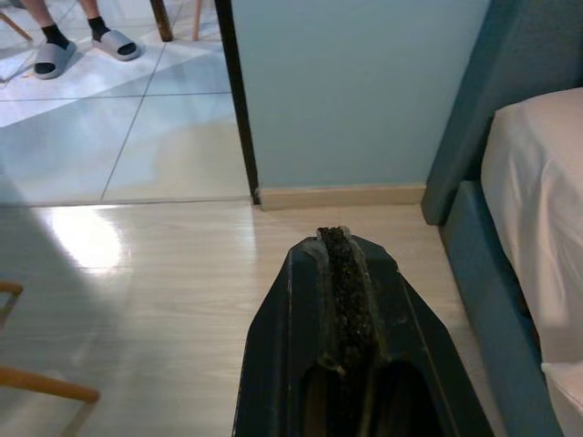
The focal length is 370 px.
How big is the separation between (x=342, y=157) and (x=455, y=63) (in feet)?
0.973

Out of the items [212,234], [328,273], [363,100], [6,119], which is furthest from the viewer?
[6,119]

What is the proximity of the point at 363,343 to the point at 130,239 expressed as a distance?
3.208ft

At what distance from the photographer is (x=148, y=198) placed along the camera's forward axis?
1.012 m

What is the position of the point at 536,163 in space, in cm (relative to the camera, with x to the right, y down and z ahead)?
(36.0, -7.7, 55.7)

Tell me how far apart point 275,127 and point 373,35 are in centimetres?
26.7

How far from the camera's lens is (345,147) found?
0.851 metres

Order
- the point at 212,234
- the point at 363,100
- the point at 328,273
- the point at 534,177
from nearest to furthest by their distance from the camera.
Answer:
1. the point at 328,273
2. the point at 534,177
3. the point at 363,100
4. the point at 212,234

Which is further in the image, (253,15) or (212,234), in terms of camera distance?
(212,234)

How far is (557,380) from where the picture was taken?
369 millimetres

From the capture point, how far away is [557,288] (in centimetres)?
50.5

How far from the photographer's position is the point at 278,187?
3.104 ft

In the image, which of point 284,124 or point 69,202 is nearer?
point 284,124

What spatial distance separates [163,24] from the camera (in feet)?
4.740

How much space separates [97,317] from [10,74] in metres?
1.088

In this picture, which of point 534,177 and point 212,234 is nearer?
point 534,177

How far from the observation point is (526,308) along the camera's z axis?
584 millimetres

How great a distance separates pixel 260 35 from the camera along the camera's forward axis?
2.145ft

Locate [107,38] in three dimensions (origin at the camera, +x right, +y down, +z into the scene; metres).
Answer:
(-0.713, -0.667, 1.395)

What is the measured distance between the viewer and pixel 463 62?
2.278 ft

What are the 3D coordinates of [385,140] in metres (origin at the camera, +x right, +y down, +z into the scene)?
(0.202, -0.167, 0.837)

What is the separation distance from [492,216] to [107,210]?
91.9 cm

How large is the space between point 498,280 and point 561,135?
0.255 m
